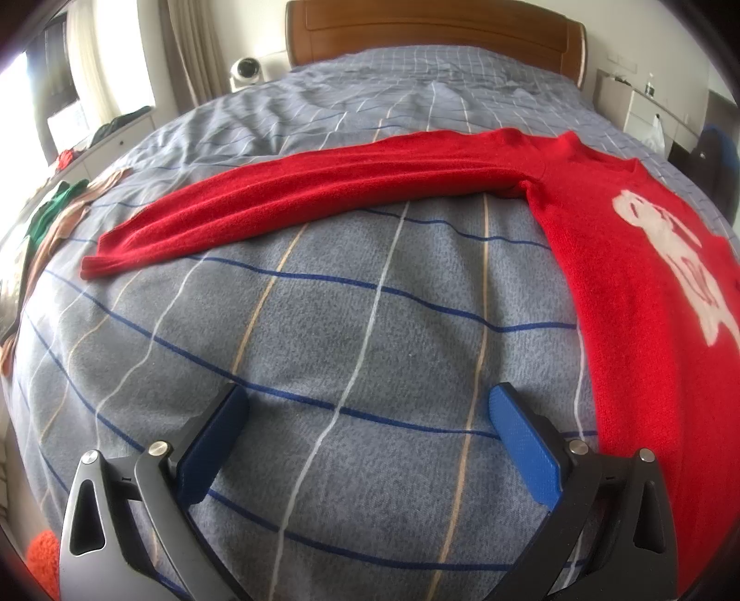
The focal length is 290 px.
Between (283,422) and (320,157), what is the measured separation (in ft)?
0.579

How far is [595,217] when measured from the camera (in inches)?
5.61

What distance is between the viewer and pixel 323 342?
99 millimetres

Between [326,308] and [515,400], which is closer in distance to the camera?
[515,400]

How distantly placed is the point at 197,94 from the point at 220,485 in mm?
2276

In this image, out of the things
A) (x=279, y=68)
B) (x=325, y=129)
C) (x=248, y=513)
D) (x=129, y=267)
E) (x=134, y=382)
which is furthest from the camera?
(x=279, y=68)

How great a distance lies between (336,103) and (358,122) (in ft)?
0.471

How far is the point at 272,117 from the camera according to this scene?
0.324 meters

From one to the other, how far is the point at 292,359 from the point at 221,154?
0.267 meters

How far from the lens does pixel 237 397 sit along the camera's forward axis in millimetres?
82

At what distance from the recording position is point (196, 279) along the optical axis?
0.122 metres

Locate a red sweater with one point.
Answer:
[615, 287]

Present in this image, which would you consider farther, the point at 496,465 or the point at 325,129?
the point at 325,129

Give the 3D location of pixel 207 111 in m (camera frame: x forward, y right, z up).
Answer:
(0.450, -0.354, 0.430)

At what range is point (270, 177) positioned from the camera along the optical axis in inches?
6.76

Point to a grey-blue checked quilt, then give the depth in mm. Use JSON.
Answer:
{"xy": [323, 323], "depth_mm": 103}

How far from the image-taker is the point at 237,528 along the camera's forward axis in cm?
6.0

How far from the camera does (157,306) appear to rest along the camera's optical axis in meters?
0.112

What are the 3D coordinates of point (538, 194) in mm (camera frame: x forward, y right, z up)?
(151, 111, 71)
